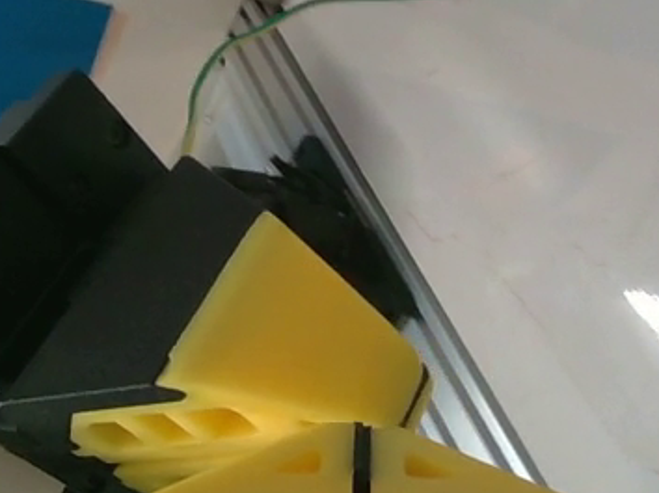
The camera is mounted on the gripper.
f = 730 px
Prompt: How far from the camera would you say the surface at (390, 356) is, in millimeters? Answer in a sentence.
Response: The surface at (390, 356) lies at roughly 124 millimetres from the camera.

Prompt: Check the photo: how much farther is the surface at (572, 54) than the surface at (66, 194), in millimeters? Answer in a sentence.
Response: Subtracting the depth of the surface at (66, 194) from that of the surface at (572, 54) gives 249 millimetres.

Prompt: Less than 60 millimetres between the lens and the surface at (179, 244)? (yes/no)
Response: no

Prompt: How far away from the viewer does the surface at (391, 142) sit, in millimeters? Answer in a sentence.
Response: As far as I can tell, the surface at (391, 142) is 537 millimetres from the camera.

Prompt: How much more distant from the viewpoint is the surface at (159, 149) than the surface at (133, 160), in millimeters? Answer in a sentence.
Response: The front-to-back separation from the surface at (133, 160) back to the surface at (159, 149) is 680 millimetres.

Prompt: Judging from the image, how far is the surface at (572, 54) from the surface at (66, 194), in millimeters? Answer in a sentence.
Response: The Euclidean distance from the surface at (572, 54) to the surface at (66, 194) measures 331 millimetres.

Prompt: Work out how far the surface at (179, 244) is from the surface at (133, 160). In millimeters, please. Answer in a sentence.
Response: In the real scene, the surface at (179, 244) and the surface at (133, 160) are separated by 41 millimetres, point to point.

